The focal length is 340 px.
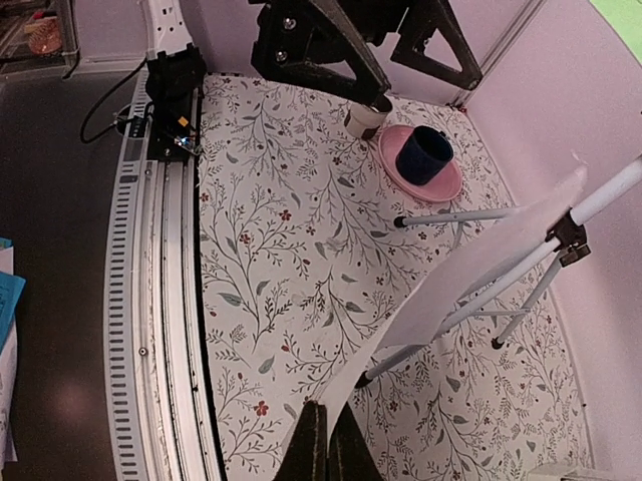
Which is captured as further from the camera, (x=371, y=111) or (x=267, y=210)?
(x=371, y=111)

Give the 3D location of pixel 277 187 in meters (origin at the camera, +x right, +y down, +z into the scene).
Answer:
(-0.074, -0.082, 0.550)

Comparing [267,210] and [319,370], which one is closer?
[319,370]

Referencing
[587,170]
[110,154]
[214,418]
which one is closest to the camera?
[214,418]

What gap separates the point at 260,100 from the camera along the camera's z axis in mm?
639

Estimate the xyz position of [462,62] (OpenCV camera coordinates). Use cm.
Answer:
(9.3, -11.7, 19.4)

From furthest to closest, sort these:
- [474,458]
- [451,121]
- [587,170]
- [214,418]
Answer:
[451,121]
[587,170]
[474,458]
[214,418]

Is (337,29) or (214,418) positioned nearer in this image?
(337,29)

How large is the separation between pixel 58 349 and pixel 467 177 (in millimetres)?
829

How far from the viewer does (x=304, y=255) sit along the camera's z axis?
507 mm

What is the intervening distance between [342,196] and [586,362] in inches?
25.66

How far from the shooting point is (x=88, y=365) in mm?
335

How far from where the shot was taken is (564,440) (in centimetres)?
48.2

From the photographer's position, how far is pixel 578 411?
52.4 centimetres

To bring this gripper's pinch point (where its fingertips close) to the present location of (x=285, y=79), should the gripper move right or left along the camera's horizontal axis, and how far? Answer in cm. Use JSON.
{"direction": "left", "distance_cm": 2.2}

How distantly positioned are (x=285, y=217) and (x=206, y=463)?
36.8 cm

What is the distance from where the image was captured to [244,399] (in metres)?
0.384

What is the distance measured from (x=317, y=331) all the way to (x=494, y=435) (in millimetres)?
353

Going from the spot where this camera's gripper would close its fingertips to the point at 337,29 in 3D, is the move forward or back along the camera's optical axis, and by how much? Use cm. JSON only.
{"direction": "forward", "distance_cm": 4.6}

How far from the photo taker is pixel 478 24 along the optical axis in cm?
68.5

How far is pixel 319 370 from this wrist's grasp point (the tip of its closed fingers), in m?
0.359

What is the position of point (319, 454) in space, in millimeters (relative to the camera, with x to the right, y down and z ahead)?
(-1, 49, 67)

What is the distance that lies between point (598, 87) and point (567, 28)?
17.2 centimetres

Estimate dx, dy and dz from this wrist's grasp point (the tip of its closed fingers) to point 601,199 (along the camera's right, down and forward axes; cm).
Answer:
(25.4, -8.8, 14.6)

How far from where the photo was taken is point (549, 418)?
1.631 ft

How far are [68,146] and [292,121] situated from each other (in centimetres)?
41.9

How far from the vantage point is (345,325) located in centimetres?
47.5
